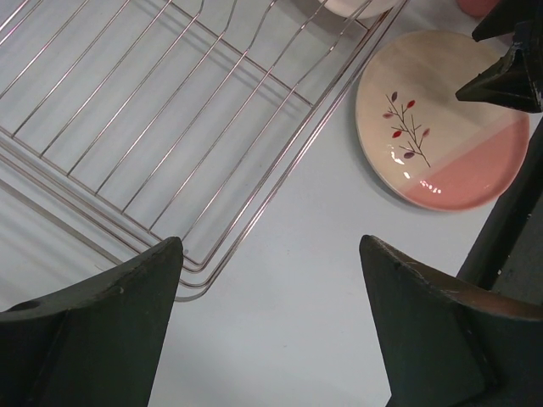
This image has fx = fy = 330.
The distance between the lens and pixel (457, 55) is 0.382 m.
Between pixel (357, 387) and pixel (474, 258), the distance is 0.193 m.
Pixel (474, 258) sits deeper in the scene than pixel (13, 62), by 0.052 m.
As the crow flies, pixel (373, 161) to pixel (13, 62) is 0.373 m.
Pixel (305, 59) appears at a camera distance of 0.361 m.
